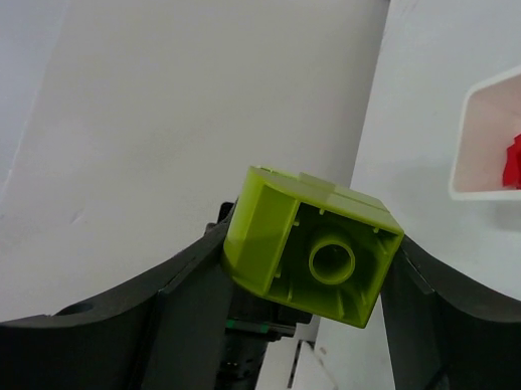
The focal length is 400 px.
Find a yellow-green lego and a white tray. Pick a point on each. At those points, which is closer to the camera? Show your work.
Yellow-green lego: pixel (313, 243), depth: about 11.4 cm
White tray: pixel (501, 105), depth: about 32.8 cm
Depths: 11.4 < 32.8
Closer to the camera: yellow-green lego
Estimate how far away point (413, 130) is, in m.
0.547
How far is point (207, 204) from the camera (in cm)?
72.8
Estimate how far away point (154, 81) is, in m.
0.707
